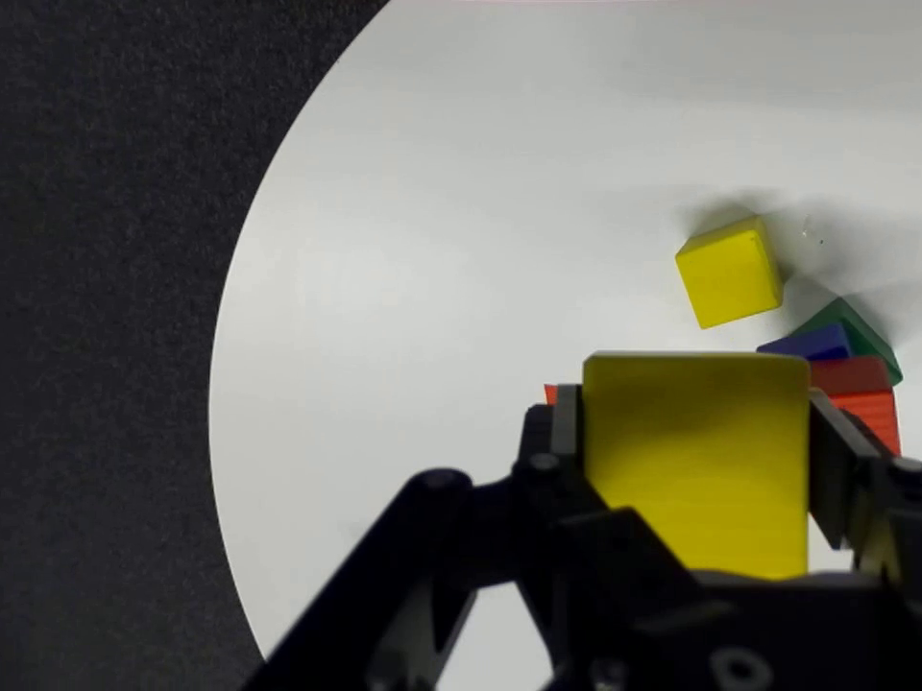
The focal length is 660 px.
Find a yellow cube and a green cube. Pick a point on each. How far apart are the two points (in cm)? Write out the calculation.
Yellow cube: pixel (726, 260), depth: about 38.4 cm
Green cube: pixel (862, 332), depth: about 38.0 cm
Offset in the image plane: about 8.8 cm
Depth offset = 38.4 - 38.0 = 0.4 cm
Straight-line distance = sqrt(offset in the image plane^2 + depth offset^2) = sqrt(8.8^2 + 0.4^2) = 8.8 cm
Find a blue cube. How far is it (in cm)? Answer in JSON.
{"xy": [820, 344], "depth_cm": 34.6}
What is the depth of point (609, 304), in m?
0.471
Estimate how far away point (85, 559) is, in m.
2.112
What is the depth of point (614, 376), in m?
0.156
